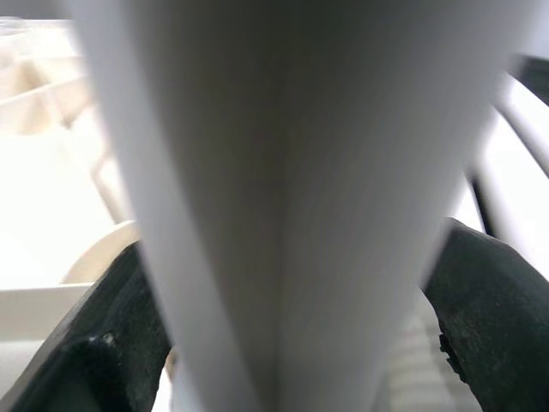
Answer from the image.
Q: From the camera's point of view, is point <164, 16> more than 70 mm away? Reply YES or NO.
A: NO
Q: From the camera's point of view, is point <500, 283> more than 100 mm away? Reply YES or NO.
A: NO
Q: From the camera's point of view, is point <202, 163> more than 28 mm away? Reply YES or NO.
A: YES
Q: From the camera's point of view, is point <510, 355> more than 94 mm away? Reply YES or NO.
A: NO
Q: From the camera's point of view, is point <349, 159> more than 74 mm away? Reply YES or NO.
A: NO
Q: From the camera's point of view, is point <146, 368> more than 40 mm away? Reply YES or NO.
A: YES
